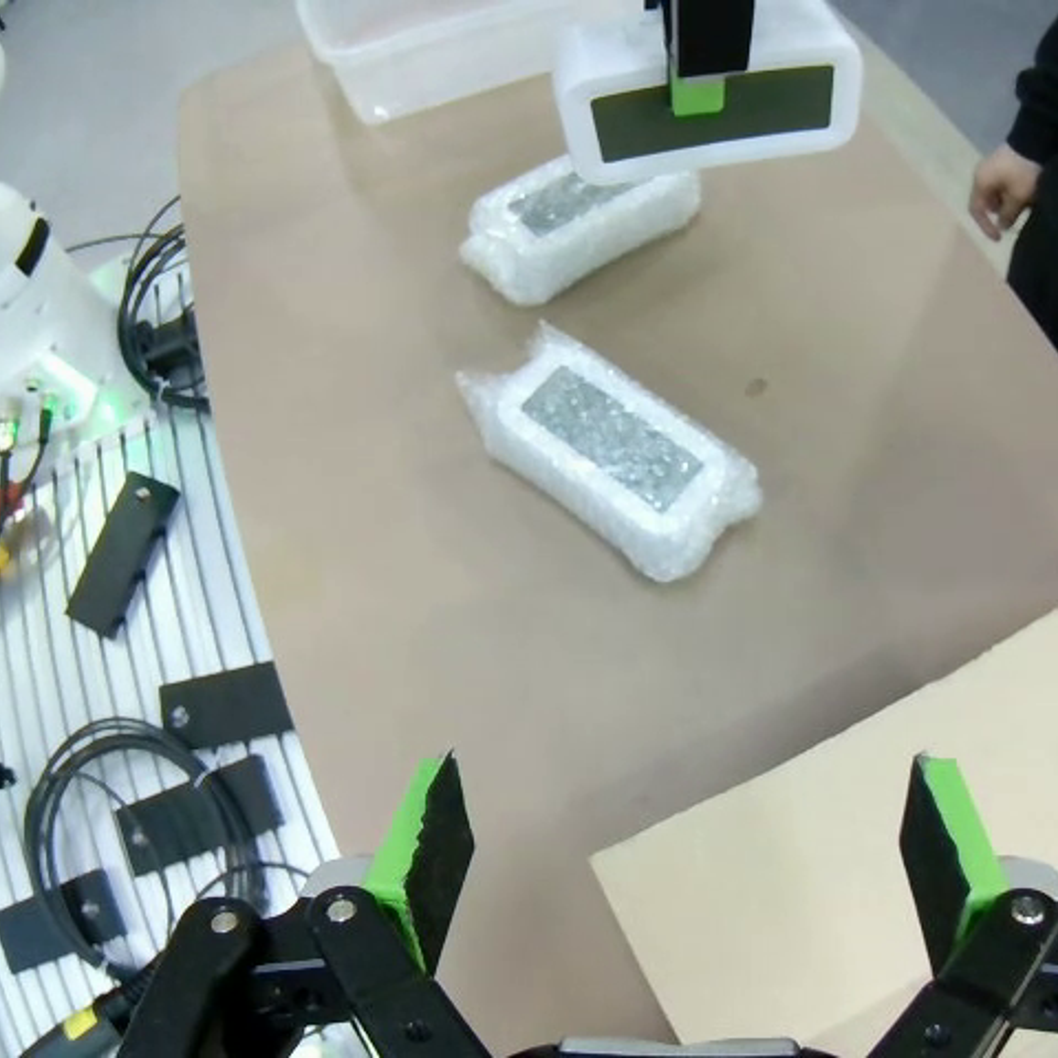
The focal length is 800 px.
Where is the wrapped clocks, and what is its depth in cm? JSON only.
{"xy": [618, 452], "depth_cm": 45.2}
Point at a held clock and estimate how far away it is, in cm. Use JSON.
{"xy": [783, 100], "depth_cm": 30.9}
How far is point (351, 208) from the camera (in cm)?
57.9
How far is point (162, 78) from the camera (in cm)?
190.4
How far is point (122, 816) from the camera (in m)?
0.54
